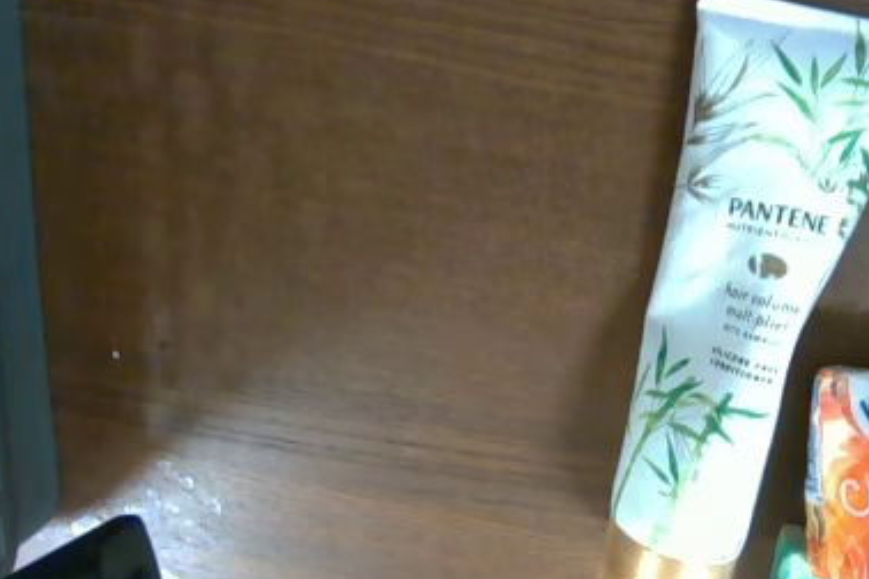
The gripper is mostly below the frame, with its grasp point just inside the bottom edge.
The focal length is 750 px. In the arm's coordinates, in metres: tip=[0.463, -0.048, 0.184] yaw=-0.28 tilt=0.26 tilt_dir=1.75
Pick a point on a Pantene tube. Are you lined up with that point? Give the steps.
Pantene tube: pixel (808, 72)
Where the gripper would land: (590, 268)
Gap right in the picture: about 0.067 m
Gap up in the picture: about 0.069 m
Picture right, in the arm's axes = (cos(yaw), sin(yaw)) = (cos(-0.28), sin(-0.28)) = (0.961, -0.276)
Picture up, in the arm's axes = (-sin(yaw), cos(yaw)) = (0.276, 0.961)
Move = gap right * picture right + gap up * picture up = 0.067 * (0.961, -0.276) + 0.069 * (0.276, 0.961) = (0.083, 0.048) m
Goal = tip + move = (0.463, -0.048) + (0.083, 0.048) = (0.546, 0.000) m
Distance to move = sqrt(0.083^2 + 0.048^2) = 0.096 m
Lined up (within 0.02 m)? 0.096 >= 0.02, so no
